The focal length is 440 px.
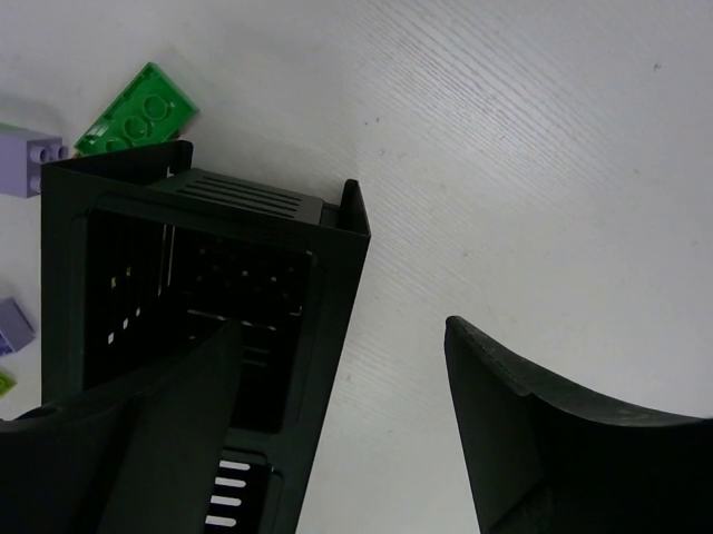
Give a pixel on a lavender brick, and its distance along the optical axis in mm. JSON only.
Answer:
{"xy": [28, 156], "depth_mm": 229}

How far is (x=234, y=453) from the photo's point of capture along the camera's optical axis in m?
0.174

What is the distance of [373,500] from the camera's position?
0.355m

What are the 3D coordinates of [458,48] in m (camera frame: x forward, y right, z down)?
(0.245, 0.056, -0.124)

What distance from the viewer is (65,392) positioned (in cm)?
16.2

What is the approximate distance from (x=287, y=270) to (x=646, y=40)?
243 millimetres

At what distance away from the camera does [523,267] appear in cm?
29.1

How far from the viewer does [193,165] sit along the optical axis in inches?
10.30

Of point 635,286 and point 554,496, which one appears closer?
point 554,496

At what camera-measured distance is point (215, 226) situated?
14.3 cm

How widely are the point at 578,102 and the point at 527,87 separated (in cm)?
3.3

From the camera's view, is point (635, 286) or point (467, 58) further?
point (635, 286)

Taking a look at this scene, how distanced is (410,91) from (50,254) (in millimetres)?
196

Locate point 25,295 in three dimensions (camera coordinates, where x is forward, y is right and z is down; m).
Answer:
(0.286, -0.219, 0.017)

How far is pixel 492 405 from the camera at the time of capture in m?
0.095

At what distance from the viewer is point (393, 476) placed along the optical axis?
0.348m

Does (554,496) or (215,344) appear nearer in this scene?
(554,496)

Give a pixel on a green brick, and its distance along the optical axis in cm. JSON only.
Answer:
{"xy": [139, 111], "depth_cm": 23.5}

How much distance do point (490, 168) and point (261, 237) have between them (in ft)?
0.573
